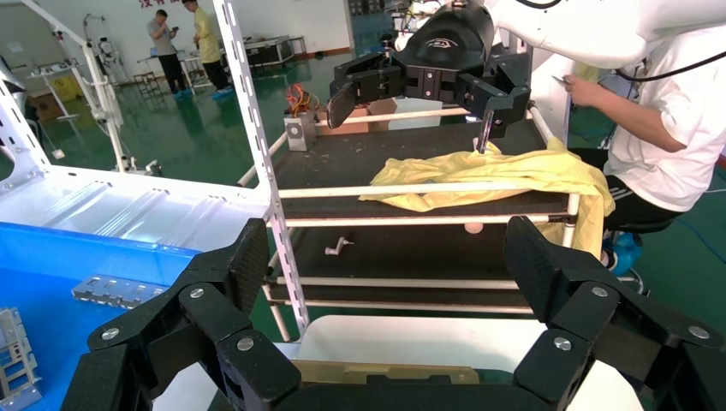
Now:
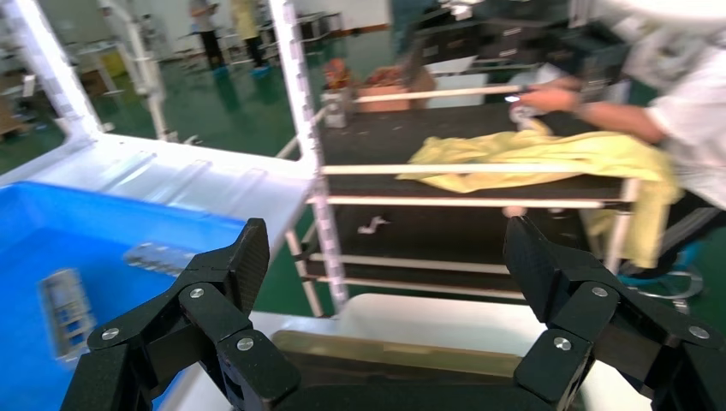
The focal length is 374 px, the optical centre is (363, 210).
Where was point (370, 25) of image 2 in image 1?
[333, 48]
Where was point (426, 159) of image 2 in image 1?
[387, 180]
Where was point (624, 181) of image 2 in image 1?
[567, 196]
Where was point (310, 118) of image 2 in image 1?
[263, 147]
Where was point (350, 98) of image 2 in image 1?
[312, 122]
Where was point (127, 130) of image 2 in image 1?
[83, 155]
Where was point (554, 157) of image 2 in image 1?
[504, 175]
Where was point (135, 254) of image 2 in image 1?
[86, 288]
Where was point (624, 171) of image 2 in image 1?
[567, 187]
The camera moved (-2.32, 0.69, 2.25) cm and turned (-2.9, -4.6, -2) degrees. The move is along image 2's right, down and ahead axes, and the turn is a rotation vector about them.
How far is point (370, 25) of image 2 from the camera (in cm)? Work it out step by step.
Same point in image 1: (333, 48)
Lens distortion: small
With the camera's turn undone = (333, 48) rotated by (2.9, 4.6, 2) degrees = (369, 25)
Shift in x = 369 - 370 = -1 px, too small to triangulate
Depth ≈ 588.4 cm
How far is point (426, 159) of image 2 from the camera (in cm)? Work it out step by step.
Same point in image 1: (387, 180)
Lens distortion: small
With the camera's turn undone = (387, 180) rotated by (2.9, 4.6, 2) degrees = (419, 162)
Shift in x = 419 - 426 = -7 px, too small to triangulate
Depth ≈ 122.5 cm
